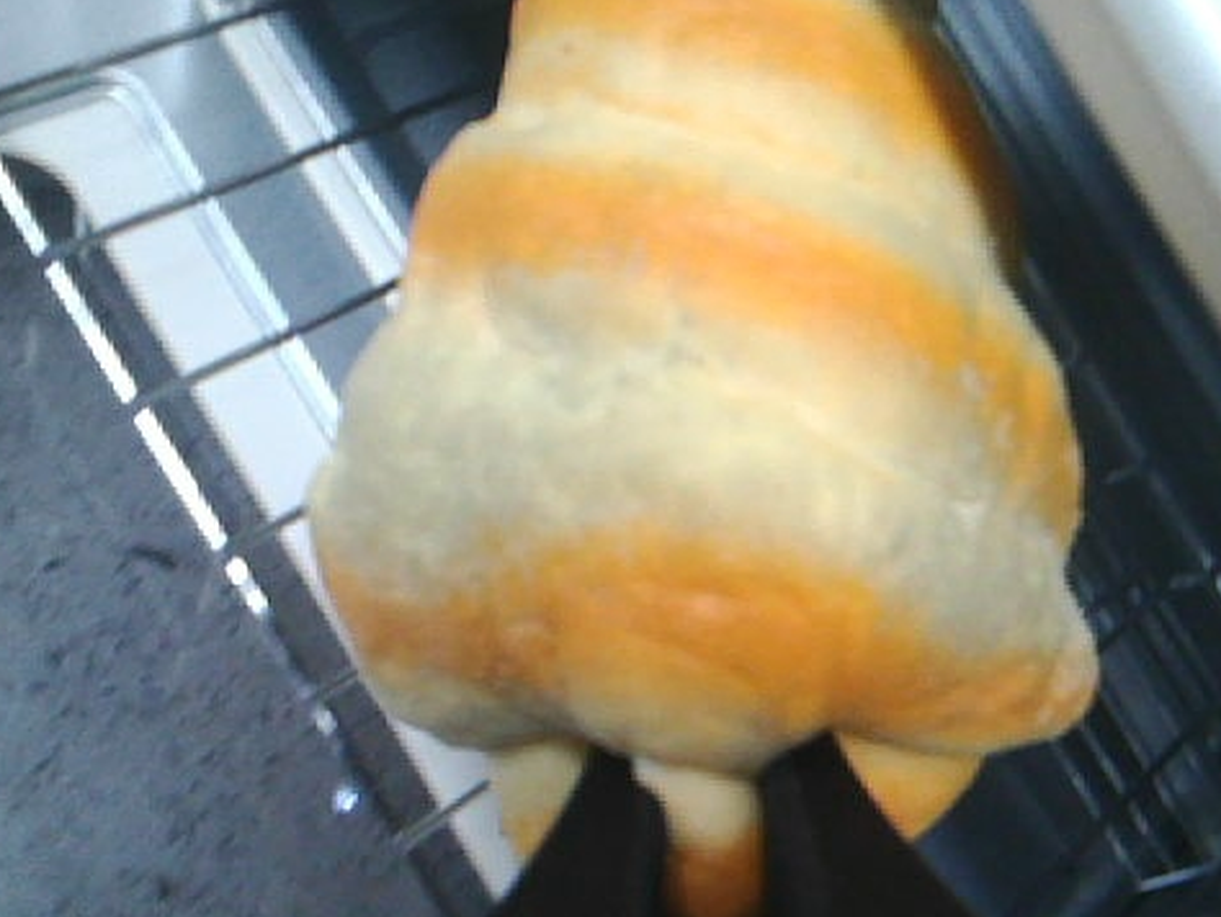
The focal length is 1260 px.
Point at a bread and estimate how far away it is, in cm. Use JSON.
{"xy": [699, 482], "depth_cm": 9.4}
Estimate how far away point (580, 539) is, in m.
0.098
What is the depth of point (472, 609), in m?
0.103
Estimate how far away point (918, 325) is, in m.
0.100
